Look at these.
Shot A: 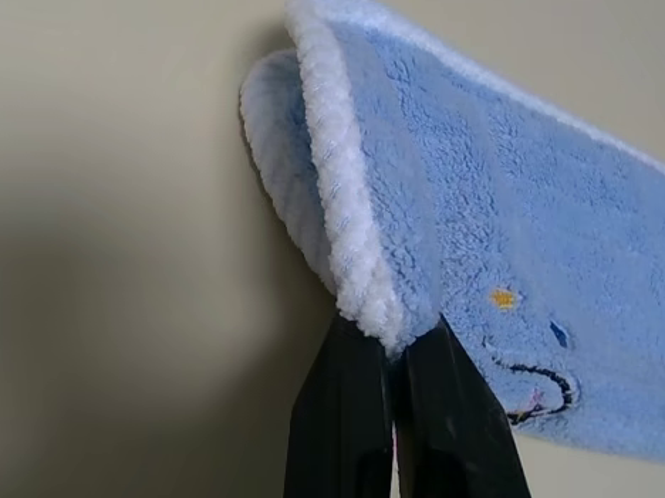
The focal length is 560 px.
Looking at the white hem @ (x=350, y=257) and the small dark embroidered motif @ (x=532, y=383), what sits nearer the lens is the white hem.
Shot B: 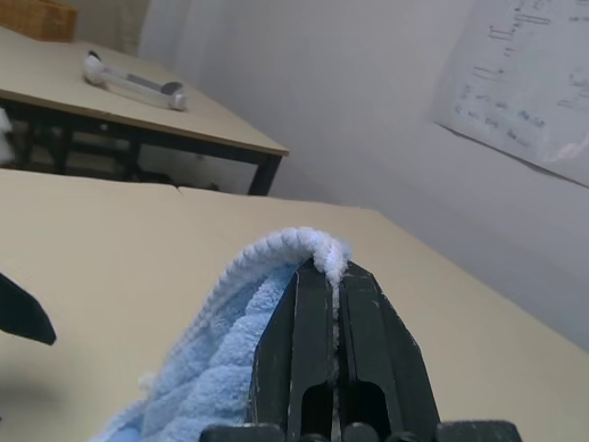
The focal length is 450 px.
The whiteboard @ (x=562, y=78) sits 120.4 cm from the camera.
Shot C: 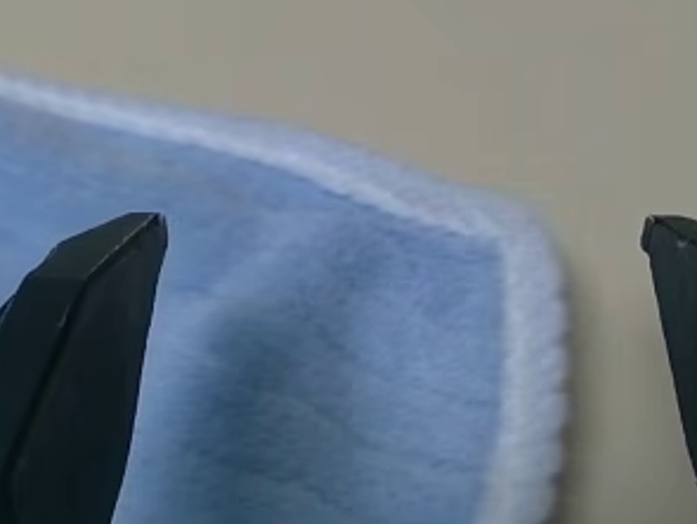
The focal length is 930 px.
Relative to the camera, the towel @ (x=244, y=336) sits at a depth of 16.5 cm.
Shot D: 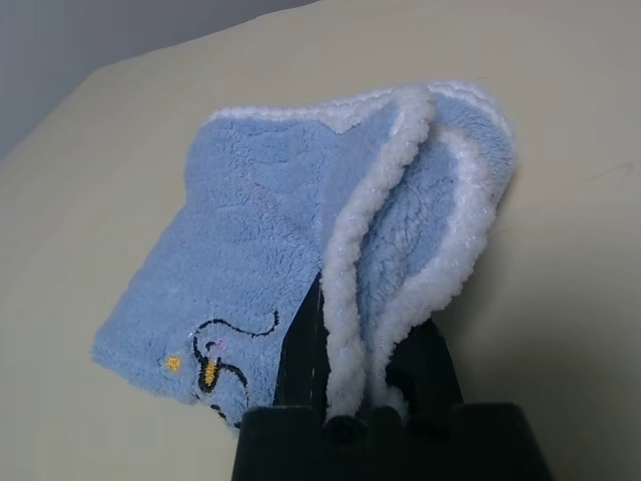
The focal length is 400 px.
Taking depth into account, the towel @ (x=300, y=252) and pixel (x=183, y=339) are 5.0 cm apart.
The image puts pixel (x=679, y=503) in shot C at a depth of 15.3 cm.
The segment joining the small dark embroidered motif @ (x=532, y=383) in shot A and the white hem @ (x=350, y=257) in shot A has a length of 6.5 cm.
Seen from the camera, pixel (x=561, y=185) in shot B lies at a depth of 119.5 cm.
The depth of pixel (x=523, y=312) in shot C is 16.8 cm.
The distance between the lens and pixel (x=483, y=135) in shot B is 134.5 cm.
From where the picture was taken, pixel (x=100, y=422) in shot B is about 30.8 cm away.
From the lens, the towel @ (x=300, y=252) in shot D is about 13.6 cm away.
